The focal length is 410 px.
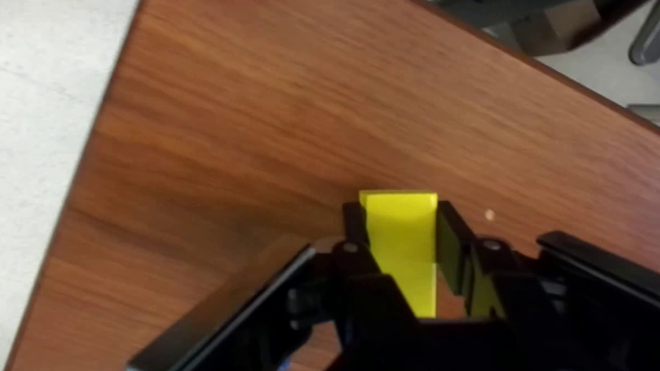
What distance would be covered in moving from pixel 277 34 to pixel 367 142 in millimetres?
62

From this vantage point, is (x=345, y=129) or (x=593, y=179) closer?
(x=345, y=129)

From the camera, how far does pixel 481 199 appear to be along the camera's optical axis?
8.03 inches

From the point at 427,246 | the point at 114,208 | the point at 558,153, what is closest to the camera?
the point at 427,246

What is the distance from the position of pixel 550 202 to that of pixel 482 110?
0.207 ft

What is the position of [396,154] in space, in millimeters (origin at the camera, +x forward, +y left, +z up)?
(192, -32, 15)

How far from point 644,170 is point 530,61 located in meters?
0.089

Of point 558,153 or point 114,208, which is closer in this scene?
point 114,208

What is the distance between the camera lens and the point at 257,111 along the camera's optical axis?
180 mm

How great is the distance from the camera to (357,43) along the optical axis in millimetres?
178

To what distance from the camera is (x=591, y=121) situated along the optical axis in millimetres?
201

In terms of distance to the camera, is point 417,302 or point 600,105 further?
point 600,105

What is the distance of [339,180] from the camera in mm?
192

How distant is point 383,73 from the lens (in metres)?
0.182

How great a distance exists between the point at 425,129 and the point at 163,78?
119mm

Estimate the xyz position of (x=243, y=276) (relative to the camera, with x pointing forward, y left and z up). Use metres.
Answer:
(0.111, 0.024, -0.025)

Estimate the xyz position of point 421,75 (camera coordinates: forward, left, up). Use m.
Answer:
(0.185, -0.042, 0.050)

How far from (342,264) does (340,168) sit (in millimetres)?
79

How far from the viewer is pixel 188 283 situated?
0.637 feet

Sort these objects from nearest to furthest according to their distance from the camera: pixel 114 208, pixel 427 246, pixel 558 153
1. pixel 427 246
2. pixel 114 208
3. pixel 558 153

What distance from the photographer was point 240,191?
18.7cm

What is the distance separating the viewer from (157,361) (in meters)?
0.082

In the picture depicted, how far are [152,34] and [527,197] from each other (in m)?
0.192
